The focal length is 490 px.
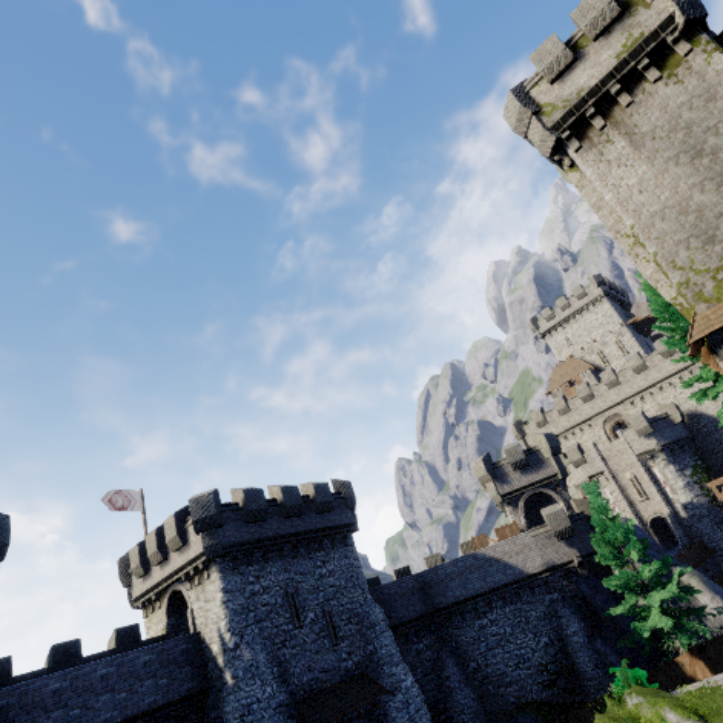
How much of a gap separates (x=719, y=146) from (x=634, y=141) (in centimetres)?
303

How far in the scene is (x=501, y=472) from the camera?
131 feet

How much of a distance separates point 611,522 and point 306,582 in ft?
58.2

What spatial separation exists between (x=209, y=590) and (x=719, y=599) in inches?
1188

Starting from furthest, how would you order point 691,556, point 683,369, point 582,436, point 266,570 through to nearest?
point 582,436 > point 683,369 > point 691,556 > point 266,570

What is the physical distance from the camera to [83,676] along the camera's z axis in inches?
835

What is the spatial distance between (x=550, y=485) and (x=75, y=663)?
33.1 meters

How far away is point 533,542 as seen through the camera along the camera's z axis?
1326 inches

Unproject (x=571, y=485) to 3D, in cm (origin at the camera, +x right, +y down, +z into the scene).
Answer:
(2340, 1396, 5517)

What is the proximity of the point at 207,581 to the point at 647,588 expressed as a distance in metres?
23.9

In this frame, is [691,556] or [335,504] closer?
[335,504]

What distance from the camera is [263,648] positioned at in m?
23.9

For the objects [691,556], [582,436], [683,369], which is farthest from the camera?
[582,436]

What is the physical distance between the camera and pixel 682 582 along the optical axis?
103 feet

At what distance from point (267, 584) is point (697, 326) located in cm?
2318

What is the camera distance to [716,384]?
25.2 meters

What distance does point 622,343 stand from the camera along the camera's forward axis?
64.5 meters

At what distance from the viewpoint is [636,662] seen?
94.2 feet

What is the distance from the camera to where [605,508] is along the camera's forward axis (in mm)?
29277

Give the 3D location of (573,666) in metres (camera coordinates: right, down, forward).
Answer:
(13.12, 19.03, 30.68)

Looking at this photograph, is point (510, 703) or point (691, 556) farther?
point (691, 556)

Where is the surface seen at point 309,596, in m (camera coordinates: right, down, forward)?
(-2.96, 13.20, 27.45)

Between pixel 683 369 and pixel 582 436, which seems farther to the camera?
pixel 582 436
